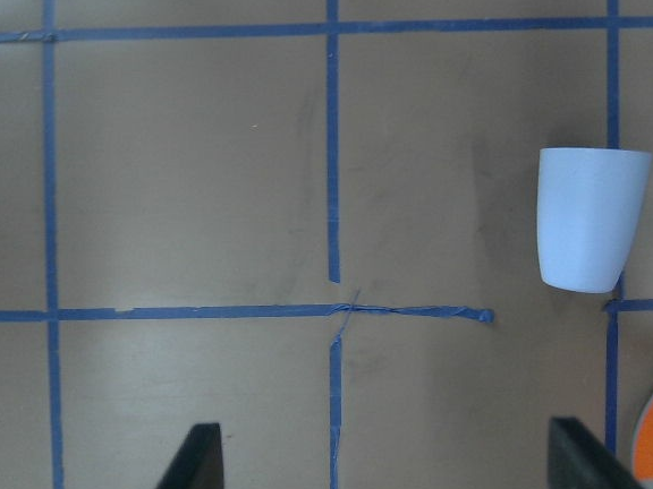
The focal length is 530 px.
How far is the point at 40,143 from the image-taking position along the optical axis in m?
0.455

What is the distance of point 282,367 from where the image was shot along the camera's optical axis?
1.487 feet

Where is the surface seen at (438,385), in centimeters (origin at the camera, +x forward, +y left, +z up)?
(44.9, -9.6, -12.1)

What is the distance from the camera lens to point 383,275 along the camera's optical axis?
44.8 cm

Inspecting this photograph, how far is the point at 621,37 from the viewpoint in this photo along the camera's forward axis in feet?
1.425

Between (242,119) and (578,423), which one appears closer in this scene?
(578,423)

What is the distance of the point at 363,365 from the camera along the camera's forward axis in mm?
451

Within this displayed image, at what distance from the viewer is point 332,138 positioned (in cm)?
44.6

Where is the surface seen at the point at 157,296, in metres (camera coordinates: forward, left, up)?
(0.455, 0.145, -0.044)

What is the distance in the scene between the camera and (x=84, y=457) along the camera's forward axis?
0.462 metres

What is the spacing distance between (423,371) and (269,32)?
317 mm

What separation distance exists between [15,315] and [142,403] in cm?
13.3

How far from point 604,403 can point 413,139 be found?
11.00 inches

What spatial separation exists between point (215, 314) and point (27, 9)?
12.03 inches

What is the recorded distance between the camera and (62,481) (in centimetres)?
46.3

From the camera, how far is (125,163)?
0.453 meters

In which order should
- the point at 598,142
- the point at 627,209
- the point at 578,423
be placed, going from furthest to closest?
1. the point at 598,142
2. the point at 627,209
3. the point at 578,423

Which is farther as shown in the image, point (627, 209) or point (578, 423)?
point (627, 209)

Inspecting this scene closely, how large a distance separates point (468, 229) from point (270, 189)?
6.78 inches

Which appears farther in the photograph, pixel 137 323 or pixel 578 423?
pixel 137 323

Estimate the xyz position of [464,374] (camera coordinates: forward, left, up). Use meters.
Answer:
(0.448, -0.118, -0.111)

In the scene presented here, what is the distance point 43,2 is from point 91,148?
131mm

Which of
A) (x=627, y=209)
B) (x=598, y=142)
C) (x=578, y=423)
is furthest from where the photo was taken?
(x=598, y=142)
